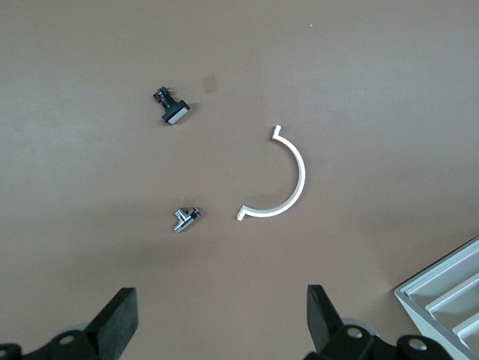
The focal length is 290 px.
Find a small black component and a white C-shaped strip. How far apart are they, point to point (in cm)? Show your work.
Small black component: at (177, 110), depth ≈ 53.2 cm
White C-shaped strip: at (247, 210), depth ≈ 56.2 cm
Offset in the image plane ≈ 22.6 cm
Depth offset = 56.2 − 53.2 = 3.0 cm
Straight-line distance = √(offset in the image plane² + depth offset²) = √(22.6² + 3.0²) = 22.8 cm
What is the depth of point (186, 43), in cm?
53.6
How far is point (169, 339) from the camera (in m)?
0.61
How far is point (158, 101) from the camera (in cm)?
54.4
